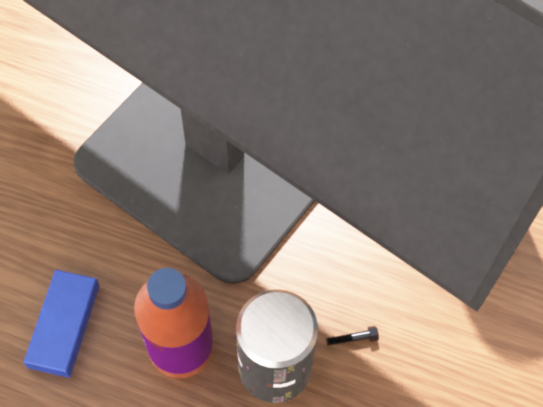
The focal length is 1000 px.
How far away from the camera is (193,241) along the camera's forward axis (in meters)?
0.949

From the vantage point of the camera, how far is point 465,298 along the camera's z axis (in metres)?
0.816

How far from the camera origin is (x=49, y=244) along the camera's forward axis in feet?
3.138

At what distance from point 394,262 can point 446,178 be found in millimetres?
277

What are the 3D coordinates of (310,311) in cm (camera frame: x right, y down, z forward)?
(3.1, 8.7, 80.3)

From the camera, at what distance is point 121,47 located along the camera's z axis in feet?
2.894

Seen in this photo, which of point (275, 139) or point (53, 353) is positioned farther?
point (53, 353)

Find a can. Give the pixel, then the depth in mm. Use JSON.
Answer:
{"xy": [275, 344], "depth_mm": 790}

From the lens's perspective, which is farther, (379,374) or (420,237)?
(379,374)

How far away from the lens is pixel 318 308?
0.932 meters

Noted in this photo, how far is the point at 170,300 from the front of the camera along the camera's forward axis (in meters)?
0.767

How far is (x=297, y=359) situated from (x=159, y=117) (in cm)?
33.2

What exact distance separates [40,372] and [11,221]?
0.156 metres

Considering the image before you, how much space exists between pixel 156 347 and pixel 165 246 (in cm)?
15.2

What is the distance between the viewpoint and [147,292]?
0.796 meters

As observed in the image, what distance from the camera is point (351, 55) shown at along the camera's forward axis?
646 mm

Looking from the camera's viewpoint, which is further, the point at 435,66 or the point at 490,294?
the point at 490,294

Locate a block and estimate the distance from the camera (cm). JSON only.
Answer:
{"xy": [62, 323], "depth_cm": 90.0}

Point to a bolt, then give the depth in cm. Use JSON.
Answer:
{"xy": [355, 336], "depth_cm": 91.0}

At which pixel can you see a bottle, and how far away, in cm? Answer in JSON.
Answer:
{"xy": [175, 323], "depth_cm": 79.1}

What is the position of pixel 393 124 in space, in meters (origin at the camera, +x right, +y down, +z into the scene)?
(0.083, -0.054, 0.678)
